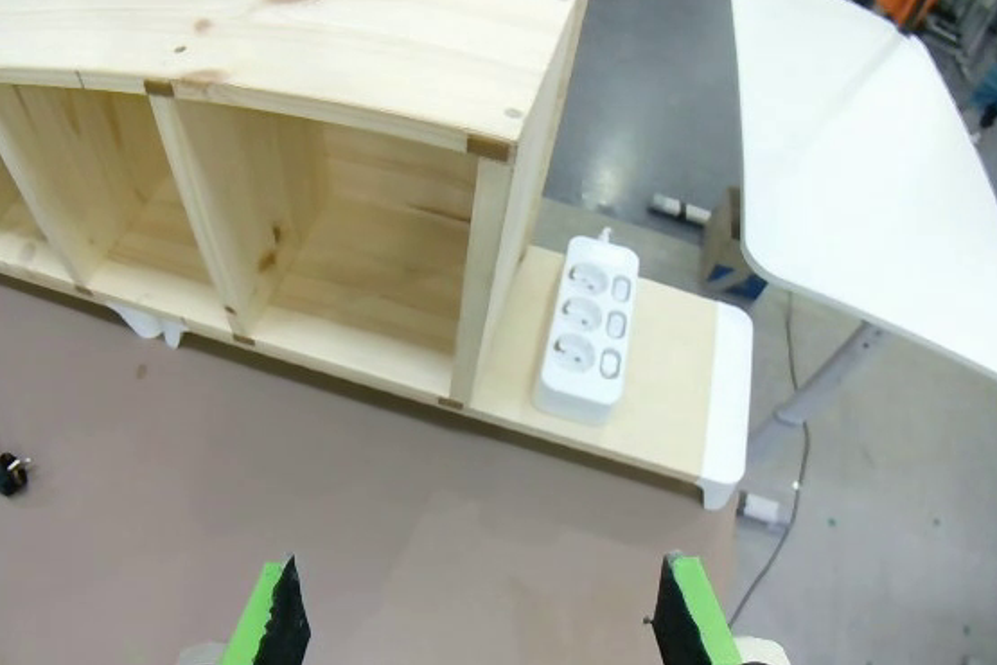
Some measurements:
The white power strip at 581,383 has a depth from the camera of 52.0 cm.
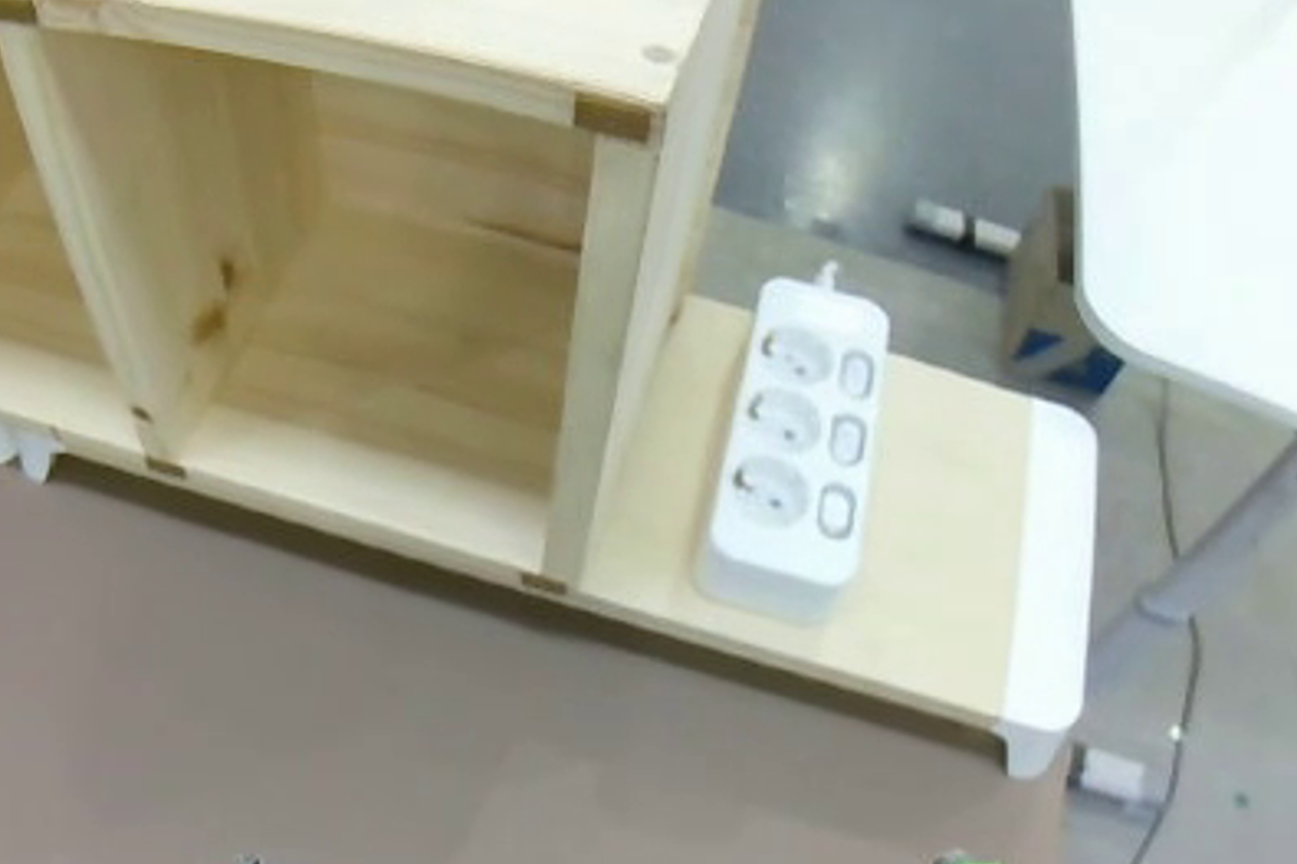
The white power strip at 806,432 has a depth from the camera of 55.5 cm.
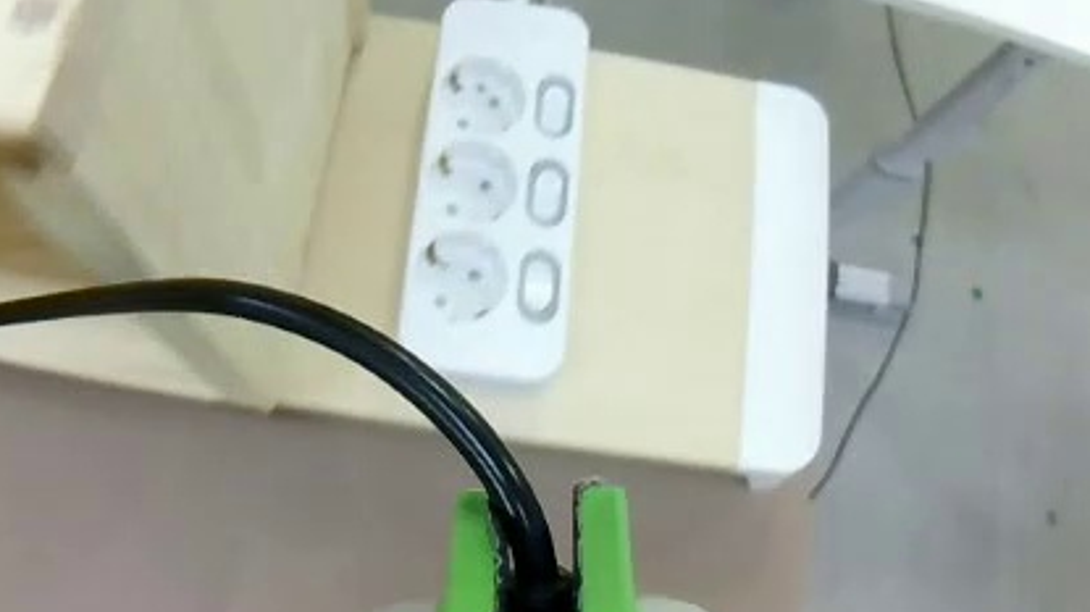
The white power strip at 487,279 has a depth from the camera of 39.1 cm.
